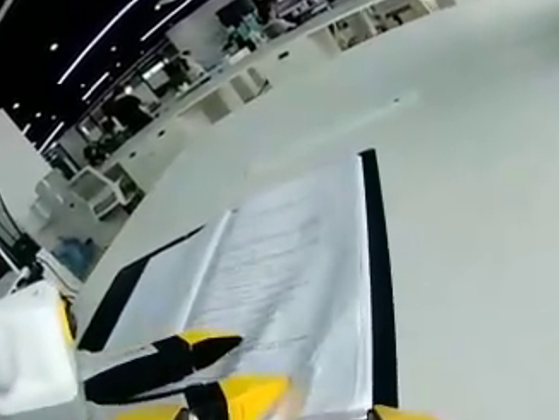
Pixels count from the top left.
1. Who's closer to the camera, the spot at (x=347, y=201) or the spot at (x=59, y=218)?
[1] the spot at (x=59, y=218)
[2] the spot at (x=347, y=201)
2
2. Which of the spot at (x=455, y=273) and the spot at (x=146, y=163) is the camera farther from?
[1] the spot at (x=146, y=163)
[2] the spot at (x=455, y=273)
1
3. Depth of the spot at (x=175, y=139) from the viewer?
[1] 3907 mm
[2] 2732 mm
2
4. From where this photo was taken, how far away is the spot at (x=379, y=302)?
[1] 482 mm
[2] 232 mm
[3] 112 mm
2
